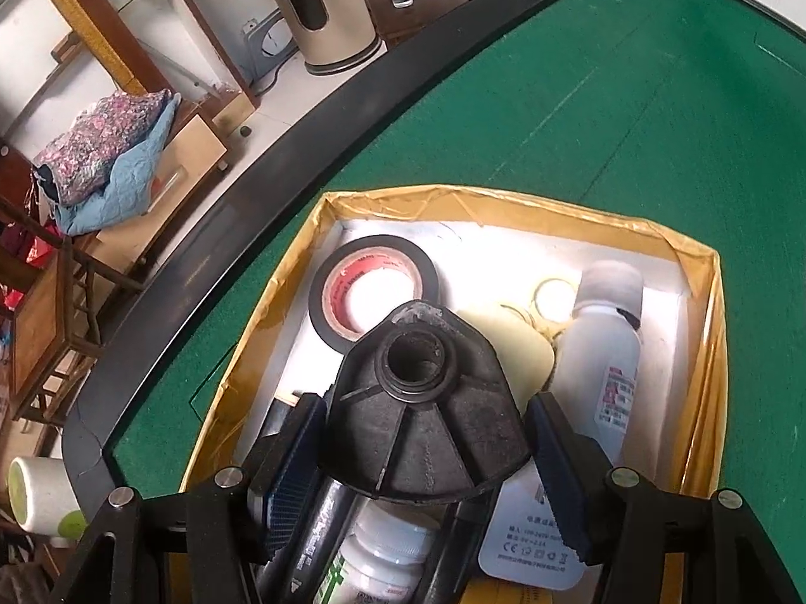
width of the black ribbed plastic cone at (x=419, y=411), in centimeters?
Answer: It measures about 5.6 cm.
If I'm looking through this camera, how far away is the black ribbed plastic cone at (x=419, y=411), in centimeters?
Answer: I'd say 10.4 cm.
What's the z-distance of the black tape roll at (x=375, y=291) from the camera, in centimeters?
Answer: 17.3 cm.
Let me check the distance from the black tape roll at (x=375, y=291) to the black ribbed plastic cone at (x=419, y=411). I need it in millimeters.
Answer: I get 80 mm.
